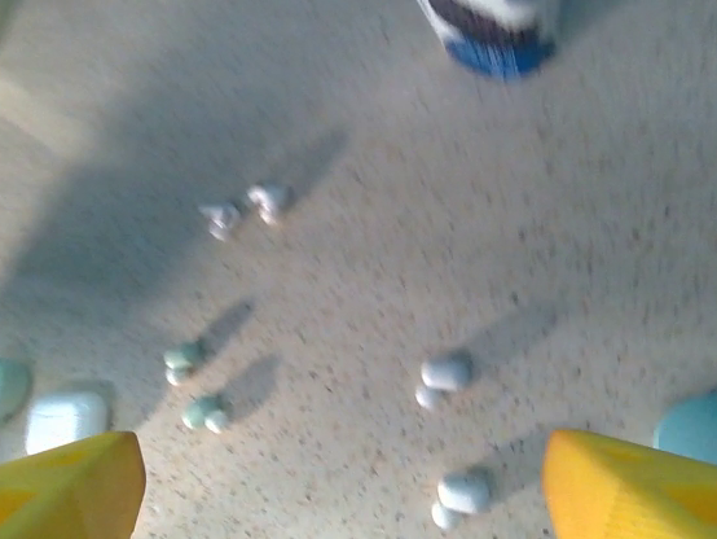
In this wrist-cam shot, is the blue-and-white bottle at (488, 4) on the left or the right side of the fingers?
Right.

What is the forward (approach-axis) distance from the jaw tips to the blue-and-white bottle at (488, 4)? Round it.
~7 inches.

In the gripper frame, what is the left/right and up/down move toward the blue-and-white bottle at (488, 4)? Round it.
Right 2 inches and up 3 inches.

